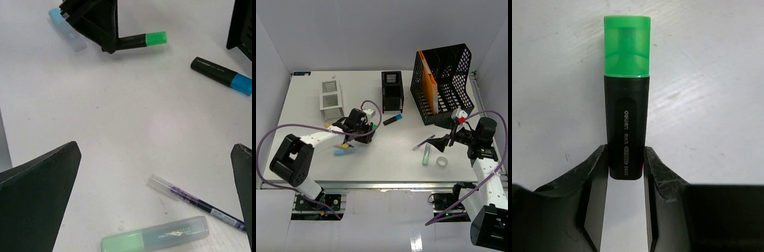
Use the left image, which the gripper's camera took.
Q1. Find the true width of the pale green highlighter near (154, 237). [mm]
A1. Around 25mm across.

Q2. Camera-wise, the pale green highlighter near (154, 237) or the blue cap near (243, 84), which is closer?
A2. It looks like the pale green highlighter is nearer.

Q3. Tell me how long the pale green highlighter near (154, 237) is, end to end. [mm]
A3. I make the pale green highlighter near (154, 237) about 118mm.

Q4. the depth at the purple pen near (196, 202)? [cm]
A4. Its depth is about 31.0cm.

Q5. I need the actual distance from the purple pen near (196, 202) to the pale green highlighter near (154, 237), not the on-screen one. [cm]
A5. Straight line: 6.2cm.

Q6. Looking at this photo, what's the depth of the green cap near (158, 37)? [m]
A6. It's roughly 0.406m from the lens.

